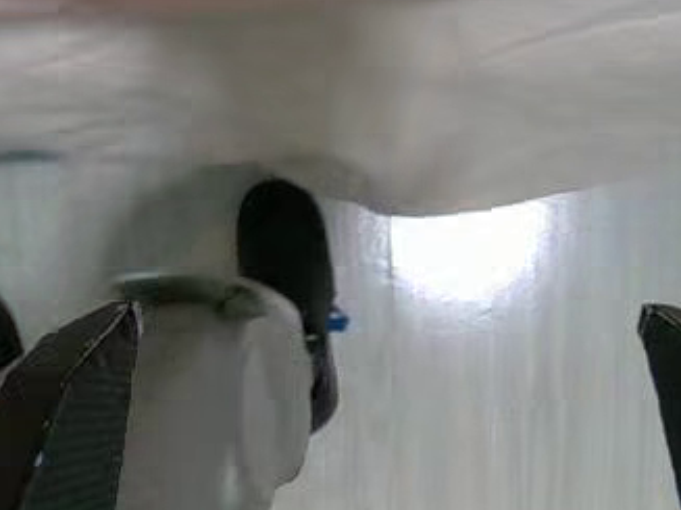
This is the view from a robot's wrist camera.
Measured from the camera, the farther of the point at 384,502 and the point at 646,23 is the point at 384,502.
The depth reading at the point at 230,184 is six hundred nineteen millimetres.
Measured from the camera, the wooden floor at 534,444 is six hundred twenty-two millimetres away.
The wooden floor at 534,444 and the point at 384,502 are one hundred nineteen millimetres apart.
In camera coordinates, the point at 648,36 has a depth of one hundred ninety-four millimetres.
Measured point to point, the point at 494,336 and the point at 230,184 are two hundred twenty-two millimetres apart.
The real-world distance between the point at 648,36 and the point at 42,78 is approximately one hundred forty-nine millimetres.
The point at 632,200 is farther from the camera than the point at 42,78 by three hundred ninety-three millimetres.
